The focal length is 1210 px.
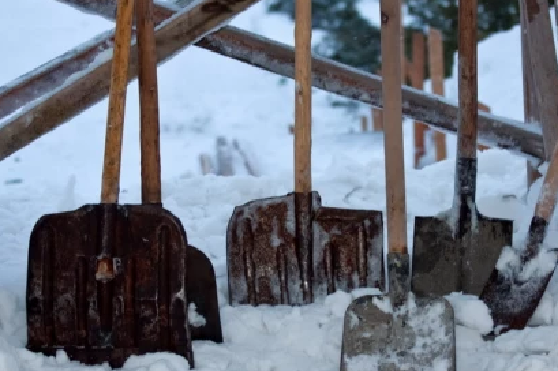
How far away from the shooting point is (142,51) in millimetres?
3148

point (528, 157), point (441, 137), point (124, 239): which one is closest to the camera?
point (124, 239)

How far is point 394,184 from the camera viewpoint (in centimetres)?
305

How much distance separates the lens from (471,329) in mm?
3003

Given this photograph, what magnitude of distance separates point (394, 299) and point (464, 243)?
16.8 inches

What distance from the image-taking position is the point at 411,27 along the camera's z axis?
38.2ft

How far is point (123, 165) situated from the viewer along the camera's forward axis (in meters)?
9.93

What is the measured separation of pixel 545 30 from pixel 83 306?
1536 mm

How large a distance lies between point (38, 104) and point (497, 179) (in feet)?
6.26

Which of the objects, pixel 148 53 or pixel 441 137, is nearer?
pixel 148 53

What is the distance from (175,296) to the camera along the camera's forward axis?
9.51 feet

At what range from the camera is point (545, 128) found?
347cm

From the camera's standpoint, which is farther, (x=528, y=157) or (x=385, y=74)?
(x=528, y=157)

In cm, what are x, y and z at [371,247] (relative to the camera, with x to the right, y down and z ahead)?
(25, 16, 319)

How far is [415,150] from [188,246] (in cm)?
712

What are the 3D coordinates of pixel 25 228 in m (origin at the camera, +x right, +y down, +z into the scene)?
(-0.86, 0.15, 4.12)

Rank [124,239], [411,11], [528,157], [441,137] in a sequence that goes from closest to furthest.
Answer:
[124,239]
[528,157]
[441,137]
[411,11]

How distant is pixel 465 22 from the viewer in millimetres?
3221

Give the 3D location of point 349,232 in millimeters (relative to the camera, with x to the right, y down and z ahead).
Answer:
(188, 125, 3196)

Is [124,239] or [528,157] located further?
[528,157]

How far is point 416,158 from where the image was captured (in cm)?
1008

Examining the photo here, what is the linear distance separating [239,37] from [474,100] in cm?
88

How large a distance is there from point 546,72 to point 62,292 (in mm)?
1494
